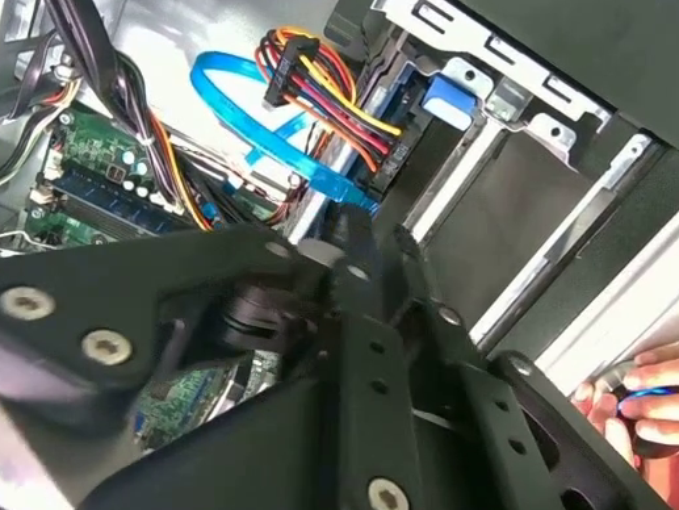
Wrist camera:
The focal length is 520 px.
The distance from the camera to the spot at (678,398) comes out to 368 mm.
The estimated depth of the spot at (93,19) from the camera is 198 mm.
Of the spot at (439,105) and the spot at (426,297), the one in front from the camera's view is the spot at (426,297).
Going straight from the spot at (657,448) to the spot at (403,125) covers 360 mm.
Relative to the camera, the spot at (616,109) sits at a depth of 161 mm.
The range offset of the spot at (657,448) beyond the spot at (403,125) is 210 mm.
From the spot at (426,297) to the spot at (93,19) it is 166 mm.
